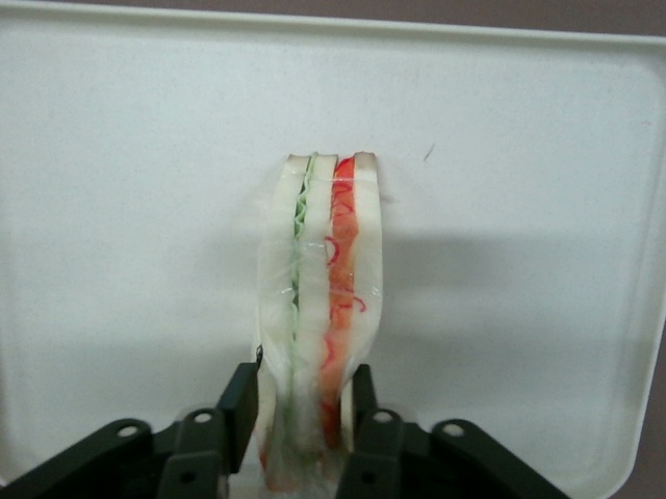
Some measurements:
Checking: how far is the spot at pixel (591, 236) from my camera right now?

0.22 meters

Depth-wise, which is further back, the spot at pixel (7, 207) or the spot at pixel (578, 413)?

The spot at pixel (578, 413)

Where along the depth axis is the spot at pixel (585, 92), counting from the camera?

0.21 meters

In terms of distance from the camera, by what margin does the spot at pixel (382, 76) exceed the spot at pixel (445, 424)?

0.09 meters

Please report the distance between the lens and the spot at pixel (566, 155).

0.21 meters

